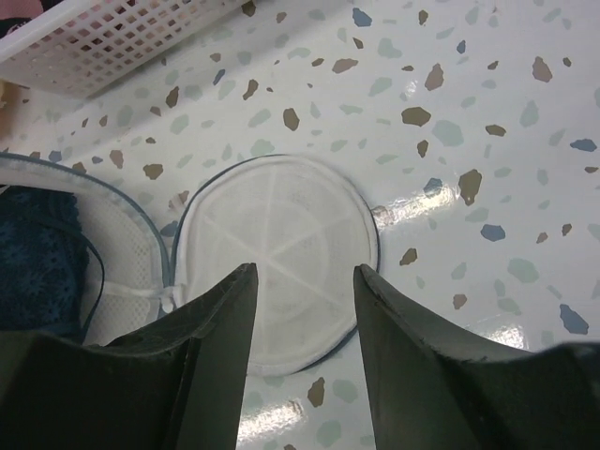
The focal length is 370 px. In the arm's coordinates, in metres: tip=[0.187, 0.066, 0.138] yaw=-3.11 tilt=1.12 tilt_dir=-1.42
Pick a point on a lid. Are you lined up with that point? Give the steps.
Lid: pixel (282, 213)
Going straight down, the gripper lands at: (346, 293)
Gap right in the image ~ -0.048 m
Gap up in the image ~ 0.063 m
Image right, in the arm's axes = (cos(yaw), sin(yaw)) = (cos(-3.11), sin(-3.11)) = (-1.000, -0.032)
Image up, in the arm's axes = (-sin(yaw), cos(yaw)) = (0.032, -1.000)
Move = gap right * image right + gap up * image up = -0.048 * (-1.000, -0.032) + 0.063 * (0.032, -1.000) = (0.050, -0.061) m
New position = tip + move = (0.187, 0.066) + (0.050, -0.061) = (0.237, 0.005) m
Distance to move = sqrt(0.050**2 + (-0.061)**2) = 0.079 m
Lined up (within 0.02 m)? 0.079 >= 0.02, so no
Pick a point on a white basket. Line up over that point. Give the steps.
White basket: pixel (82, 44)
Going straight down, the gripper lands at: (346, 293)
Gap right in the image ~ -0.181 m
Gap up in the image ~ 0.180 m
Image right, in the arm's axes = (cos(yaw), sin(yaw)) = (cos(-3.11), sin(-3.11)) = (-1.000, -0.032)
Image up, in the arm's axes = (-sin(yaw), cos(yaw)) = (0.032, -1.000)
Move = gap right * image right + gap up * image up = -0.181 * (-1.000, -0.032) + 0.180 * (0.032, -1.000) = (0.187, -0.174) m
New position = tip + move = (0.187, 0.066) + (0.187, -0.174) = (0.374, -0.108) m
Distance to move = sqrt(0.187**2 + (-0.174)**2) = 0.255 m
Lined up before the move (within 0.02 m)? 0.255 >= 0.02, so no
